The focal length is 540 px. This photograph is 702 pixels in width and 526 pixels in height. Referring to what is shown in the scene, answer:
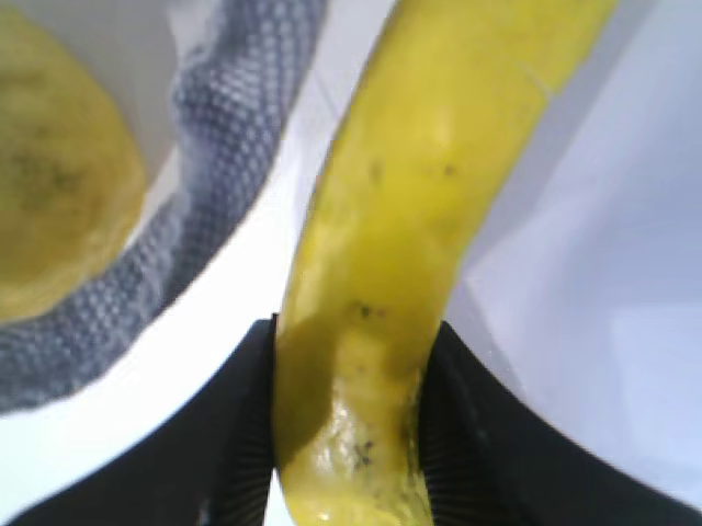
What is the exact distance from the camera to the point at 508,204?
0.132 meters

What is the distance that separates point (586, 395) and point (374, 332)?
8.8 centimetres

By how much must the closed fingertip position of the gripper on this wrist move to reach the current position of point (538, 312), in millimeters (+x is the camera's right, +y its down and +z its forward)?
(50, -7, 21)

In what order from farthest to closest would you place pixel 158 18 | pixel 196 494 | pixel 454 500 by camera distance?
pixel 158 18, pixel 454 500, pixel 196 494

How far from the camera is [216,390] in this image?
0.286 ft

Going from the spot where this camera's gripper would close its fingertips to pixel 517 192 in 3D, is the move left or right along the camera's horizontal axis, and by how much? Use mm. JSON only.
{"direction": "right", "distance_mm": 41}

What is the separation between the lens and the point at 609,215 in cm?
13.0

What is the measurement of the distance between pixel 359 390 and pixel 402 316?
16 millimetres

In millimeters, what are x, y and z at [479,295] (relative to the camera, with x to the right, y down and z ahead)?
(33, 14, 143)

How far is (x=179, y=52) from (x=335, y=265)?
7.3cm

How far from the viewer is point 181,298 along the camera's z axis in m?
0.156

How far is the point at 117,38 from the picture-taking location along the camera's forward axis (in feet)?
0.421

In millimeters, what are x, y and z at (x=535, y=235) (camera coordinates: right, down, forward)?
(45, -2, 134)

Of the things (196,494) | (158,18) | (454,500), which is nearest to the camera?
(196,494)

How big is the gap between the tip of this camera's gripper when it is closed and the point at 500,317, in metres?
0.047

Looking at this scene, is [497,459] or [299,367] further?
[299,367]

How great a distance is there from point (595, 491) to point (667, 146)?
0.090 meters

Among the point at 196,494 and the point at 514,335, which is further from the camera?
the point at 514,335

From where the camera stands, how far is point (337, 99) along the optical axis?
127 mm

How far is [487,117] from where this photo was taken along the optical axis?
82 mm

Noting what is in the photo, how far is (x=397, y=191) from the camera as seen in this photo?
0.085 m

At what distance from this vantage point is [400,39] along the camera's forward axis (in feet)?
0.260

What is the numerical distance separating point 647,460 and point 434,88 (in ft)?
0.449

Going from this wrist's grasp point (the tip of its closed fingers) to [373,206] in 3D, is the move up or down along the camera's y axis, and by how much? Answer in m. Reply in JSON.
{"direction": "up", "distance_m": 0.031}

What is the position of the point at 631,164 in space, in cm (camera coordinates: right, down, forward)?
(6.4, -1.8, 12.4)

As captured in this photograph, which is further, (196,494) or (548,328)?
(548,328)
